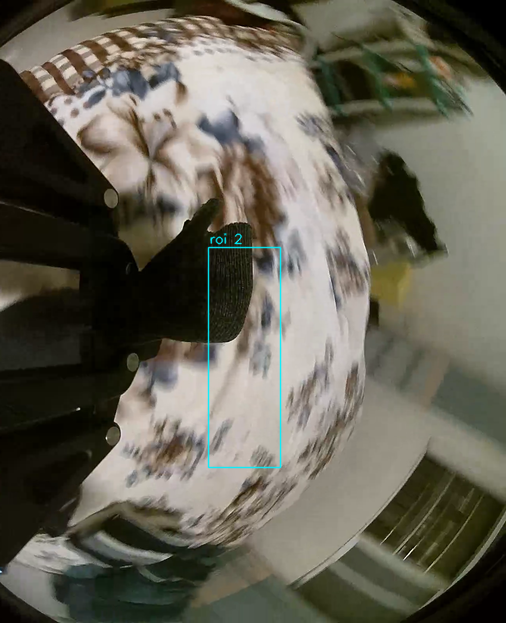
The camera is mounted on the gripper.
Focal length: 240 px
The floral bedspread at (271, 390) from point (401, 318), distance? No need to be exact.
About 1.50 m.

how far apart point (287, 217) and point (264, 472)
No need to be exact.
About 0.69 m.

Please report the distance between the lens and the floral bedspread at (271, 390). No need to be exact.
About 0.45 m.

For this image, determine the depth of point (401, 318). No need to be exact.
About 1.46 m.

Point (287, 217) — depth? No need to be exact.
About 0.32 m.

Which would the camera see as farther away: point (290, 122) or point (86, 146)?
Point (290, 122).

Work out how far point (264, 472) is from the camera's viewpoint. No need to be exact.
About 0.60 m.

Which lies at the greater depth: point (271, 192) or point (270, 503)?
Point (270, 503).

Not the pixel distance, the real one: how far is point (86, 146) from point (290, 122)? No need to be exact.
About 0.29 m.

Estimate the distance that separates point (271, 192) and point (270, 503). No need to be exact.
About 1.12 m.

